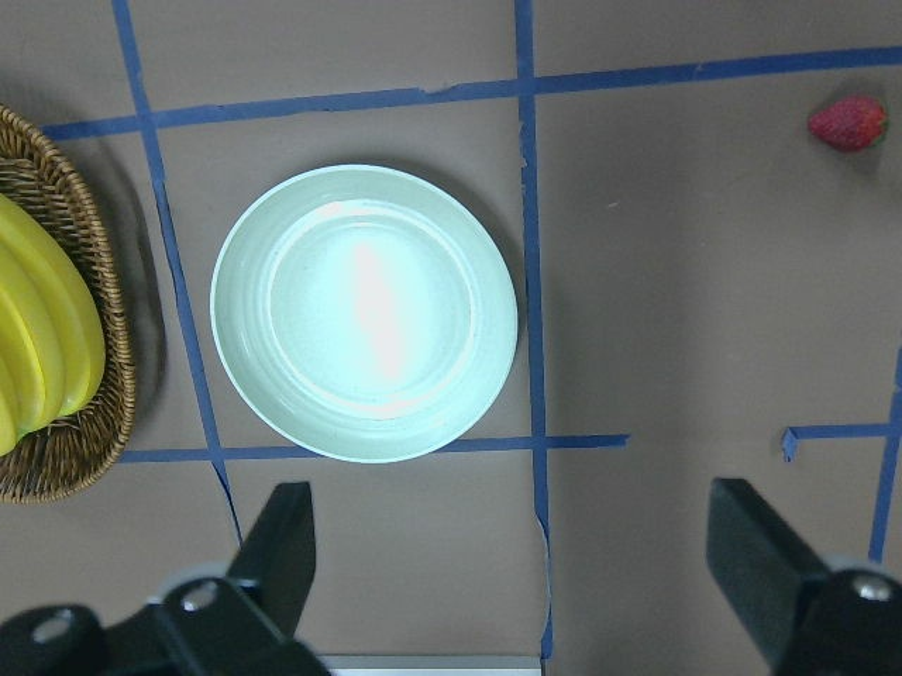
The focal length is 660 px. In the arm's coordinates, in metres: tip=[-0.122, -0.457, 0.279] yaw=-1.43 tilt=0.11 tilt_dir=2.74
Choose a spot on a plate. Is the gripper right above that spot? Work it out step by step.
Plate: pixel (364, 303)
Going straight down, the gripper lands at: (514, 266)
Gap right in the image ≈ -0.097 m
Gap up in the image ≈ -0.023 m
Image right, in the arm's axes = (cos(yaw), sin(yaw)) = (cos(-1.43), sin(-1.43)) = (0.140, -0.990)
Image up, in the arm's axes = (-sin(yaw), cos(yaw)) = (0.990, 0.140)
Move = gap right × image right + gap up × image up = -0.097 × (0.140, -0.990) + (-0.023) × (0.990, 0.140) = (-0.036, 0.093) m
Target = tip + move = (-0.122, -0.457) + (-0.036, 0.093) = (-0.158, -0.364) m
Length of the move = √((-0.036)² + 0.093²) = 0.100 m
Lined up (within 0.02 m)? 0.100 ≥ 0.02, so no
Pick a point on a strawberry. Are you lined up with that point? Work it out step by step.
Strawberry: pixel (853, 123)
Going straight down, the gripper lands at: (514, 266)
Gap right in the image ≈ 0.185 m
Gap up in the image ≈ 0.086 m
Image right, in the arm's axes = (cos(yaw), sin(yaw)) = (cos(-1.43), sin(-1.43)) = (0.140, -0.990)
Image up, in the arm's axes = (-sin(yaw), cos(yaw)) = (0.990, 0.140)
Move = gap right × image right + gap up × image up = 0.185 × (0.140, -0.990) + 0.086 × (0.990, 0.140) = (0.111, -0.171) m
Target = tip + move = (-0.122, -0.457) + (0.111, -0.171) = (-0.011, -0.628) m
Length of the move = √(0.111² + (-0.171)²) = 0.204 m
Lined up (within 0.02 m)? 0.204 ≥ 0.02, so no
